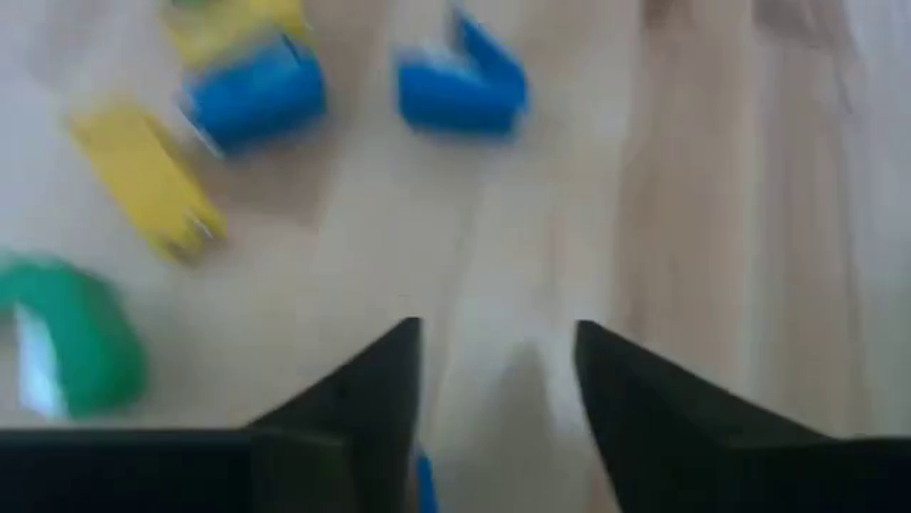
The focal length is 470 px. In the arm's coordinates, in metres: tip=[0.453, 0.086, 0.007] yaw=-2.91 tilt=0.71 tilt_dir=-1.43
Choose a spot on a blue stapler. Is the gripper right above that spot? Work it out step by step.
Blue stapler: pixel (463, 94)
Where the gripper would land: (488, 351)
Offset right in the picture ≈ -0.009 m
Offset up in the picture ≈ 0.070 m
Picture right, in the arm's axes = (cos(yaw), sin(yaw)) = (cos(-2.91), sin(-2.91)) = (-0.973, -0.230)
Picture up, in the arm's axes = (-sin(yaw), cos(yaw)) = (0.230, -0.973)
Move = offset right · picture right + offset up · picture up = -0.009 · (-0.973, -0.230) + 0.070 · (0.230, -0.973) = (0.025, -0.066) m
Goal = tip + move = (0.453, 0.086) + (0.025, -0.066) = (0.478, 0.020) m
Distance to move = √(0.025² + (-0.066)²) = 0.071 m
Lined up (within 0.02 m)? 0.071 ≥ 0.02, so no
